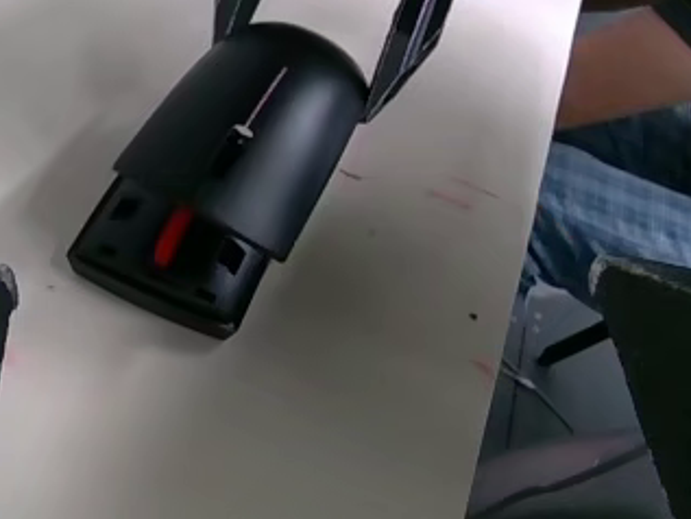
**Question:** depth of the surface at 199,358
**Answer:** 24.5 cm.

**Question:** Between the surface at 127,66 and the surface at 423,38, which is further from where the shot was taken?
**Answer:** The surface at 127,66.

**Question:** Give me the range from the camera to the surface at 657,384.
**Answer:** 9.7 cm.

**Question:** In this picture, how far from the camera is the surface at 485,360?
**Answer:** 29.1 cm.

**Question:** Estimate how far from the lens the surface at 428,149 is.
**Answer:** 38.9 cm.

